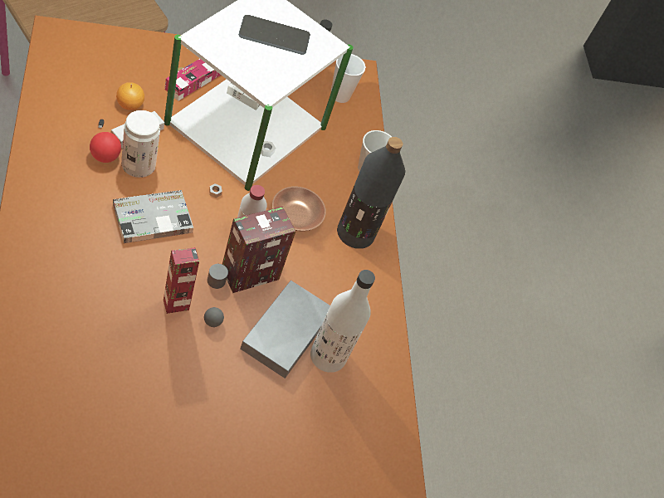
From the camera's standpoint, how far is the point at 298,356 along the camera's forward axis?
71.70 inches

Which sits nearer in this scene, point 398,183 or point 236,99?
point 398,183

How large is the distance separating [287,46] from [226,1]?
6.381 ft

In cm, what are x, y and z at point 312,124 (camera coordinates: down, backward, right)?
(-29.8, -220.8, -4.7)

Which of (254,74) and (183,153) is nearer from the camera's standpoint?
(254,74)

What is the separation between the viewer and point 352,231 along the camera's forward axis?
2002 millimetres

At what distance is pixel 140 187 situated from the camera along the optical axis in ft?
6.572

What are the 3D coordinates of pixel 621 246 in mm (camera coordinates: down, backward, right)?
(-8, -3520, 1101)

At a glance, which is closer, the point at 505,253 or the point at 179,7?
the point at 505,253

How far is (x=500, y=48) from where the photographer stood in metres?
4.011

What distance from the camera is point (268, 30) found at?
6.461 ft

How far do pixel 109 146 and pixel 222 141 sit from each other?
0.881 ft

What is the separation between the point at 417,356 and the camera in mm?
3035

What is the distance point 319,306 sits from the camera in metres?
1.897

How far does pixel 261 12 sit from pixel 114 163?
458 millimetres

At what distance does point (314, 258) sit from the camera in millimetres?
2004

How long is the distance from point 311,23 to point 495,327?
150.5 centimetres
